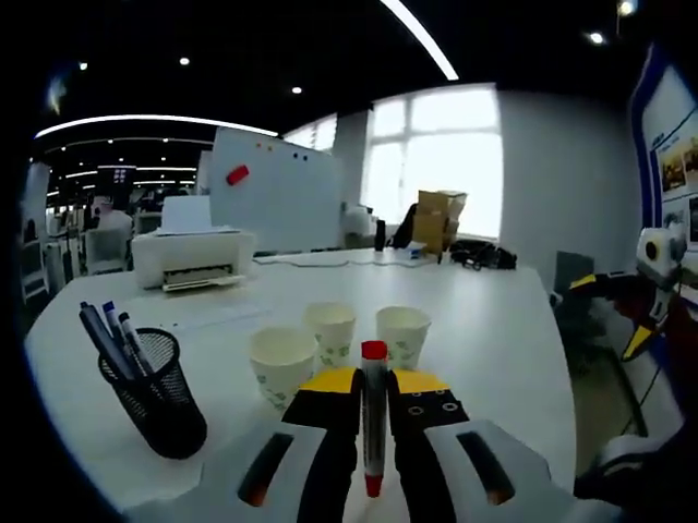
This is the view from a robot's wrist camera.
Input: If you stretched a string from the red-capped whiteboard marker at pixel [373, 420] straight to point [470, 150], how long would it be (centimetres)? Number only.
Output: 253
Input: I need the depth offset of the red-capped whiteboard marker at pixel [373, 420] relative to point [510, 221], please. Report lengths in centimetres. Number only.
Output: -176
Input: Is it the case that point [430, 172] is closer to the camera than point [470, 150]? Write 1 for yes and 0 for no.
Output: 0
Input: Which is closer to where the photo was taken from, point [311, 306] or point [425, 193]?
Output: point [311, 306]
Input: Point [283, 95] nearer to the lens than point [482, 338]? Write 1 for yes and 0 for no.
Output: 0
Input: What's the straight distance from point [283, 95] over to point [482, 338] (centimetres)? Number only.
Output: 404
